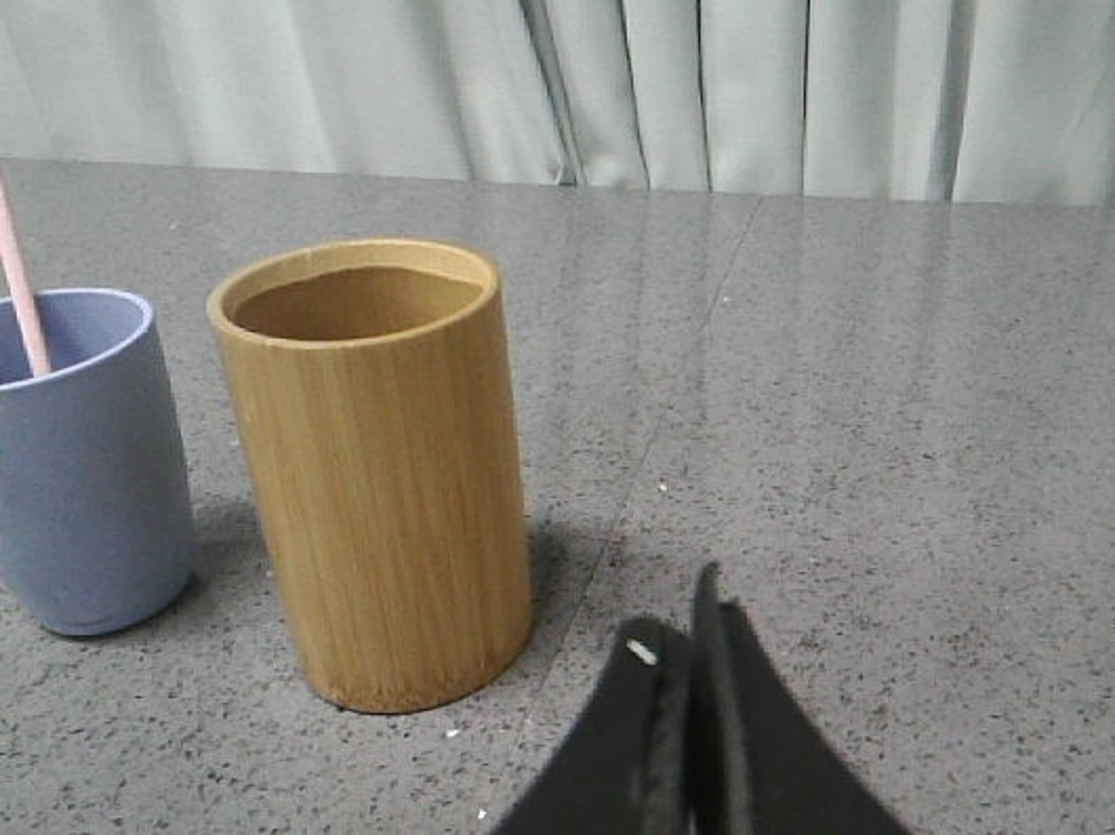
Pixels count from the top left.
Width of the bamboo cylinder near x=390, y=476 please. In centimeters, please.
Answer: Approx. 7.8 centimeters.
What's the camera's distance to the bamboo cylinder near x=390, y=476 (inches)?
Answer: Approx. 11.4 inches.
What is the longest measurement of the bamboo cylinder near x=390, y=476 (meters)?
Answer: Approx. 0.151 meters.
